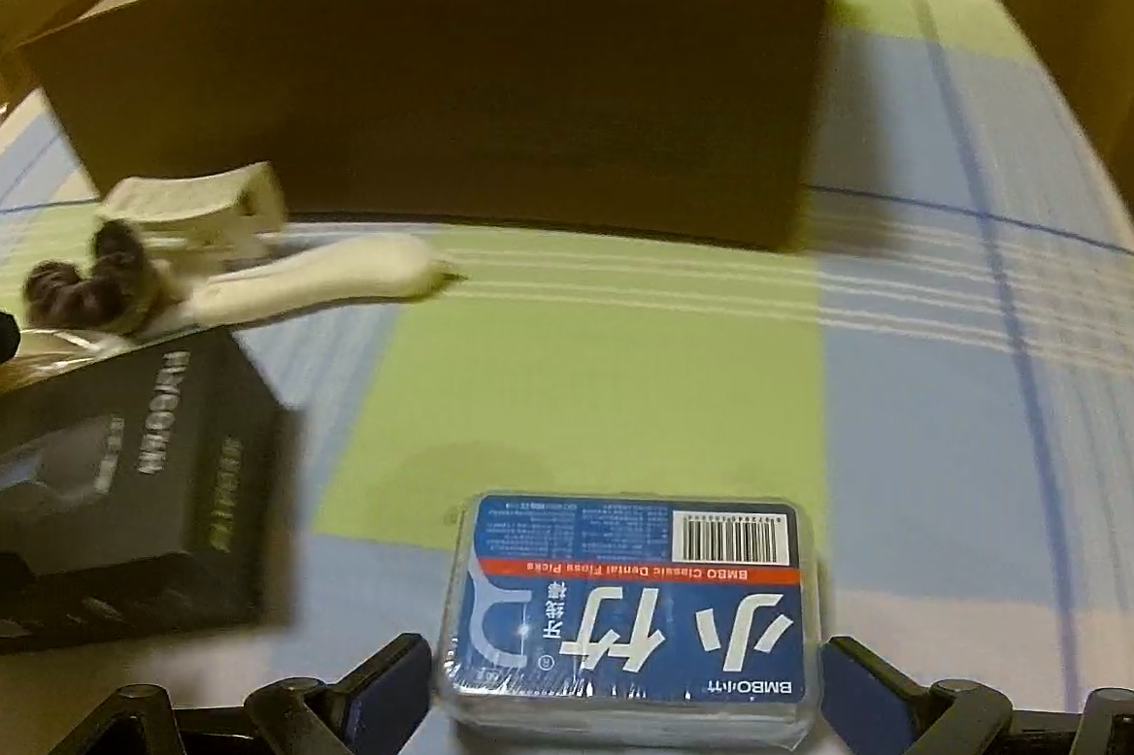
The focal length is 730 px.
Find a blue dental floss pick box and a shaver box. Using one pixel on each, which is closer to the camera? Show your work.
Blue dental floss pick box: pixel (609, 618), depth ≈ 13.4 cm
Shaver box: pixel (129, 474), depth ≈ 16.0 cm
Comparison: 13.4 < 16.0
Closer to the camera: blue dental floss pick box
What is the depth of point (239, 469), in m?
0.182
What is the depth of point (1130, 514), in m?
0.197
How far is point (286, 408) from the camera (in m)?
0.224
